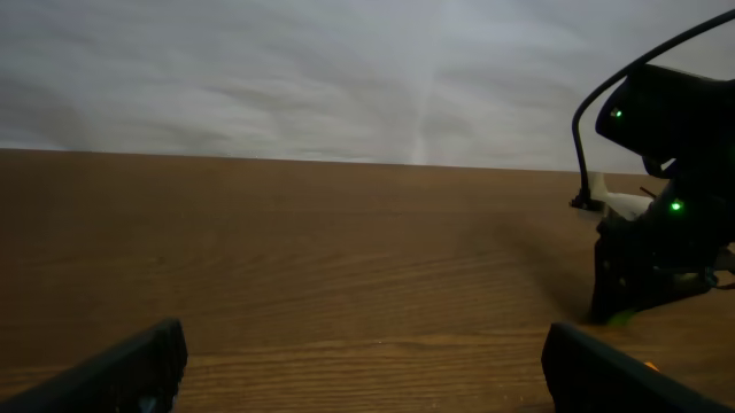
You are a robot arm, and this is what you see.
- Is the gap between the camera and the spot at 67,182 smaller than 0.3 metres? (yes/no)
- No
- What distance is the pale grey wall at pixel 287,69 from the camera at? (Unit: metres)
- Approx. 0.57 metres
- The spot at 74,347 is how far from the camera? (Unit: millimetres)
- Approx. 279 millimetres
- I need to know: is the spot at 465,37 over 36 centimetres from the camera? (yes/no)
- Yes
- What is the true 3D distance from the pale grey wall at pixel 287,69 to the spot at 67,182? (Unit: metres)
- Approx. 0.34 metres
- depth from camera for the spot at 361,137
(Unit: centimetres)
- Approx. 65 centimetres
